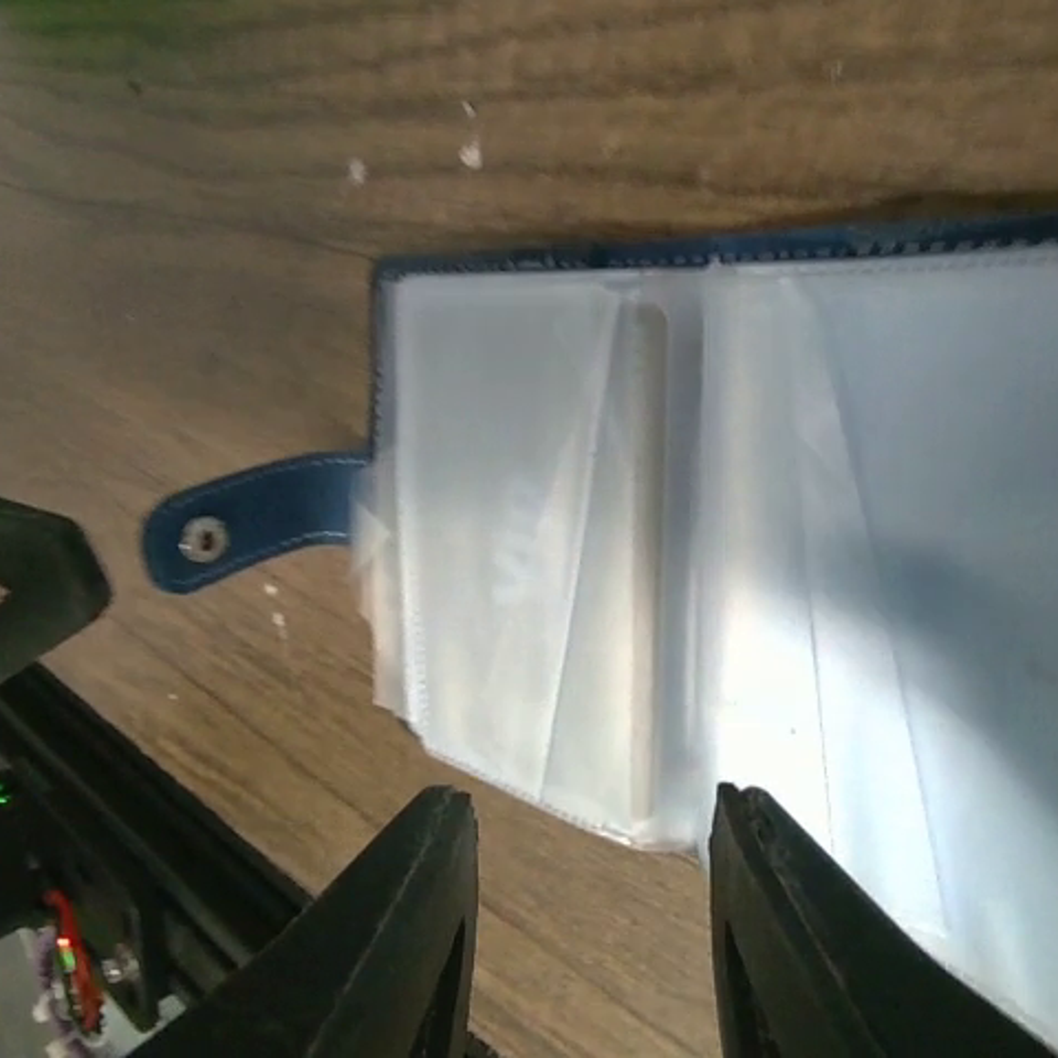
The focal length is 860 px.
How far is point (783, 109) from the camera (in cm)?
11.9
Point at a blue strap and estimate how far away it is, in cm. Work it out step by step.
Position in the image: (254, 516)
Edge pixels: (145, 553), (351, 489)
Size in pixels = sqrt((351 - 145)^2 + (553 - 489)^2) = 216 px
Actual size: about 4.4 cm
Depth = focal length * actual size / size in pixels = 860 * 4.4 / 216 = 17.5 cm
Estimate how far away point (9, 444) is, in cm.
32.4
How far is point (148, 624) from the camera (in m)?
0.279
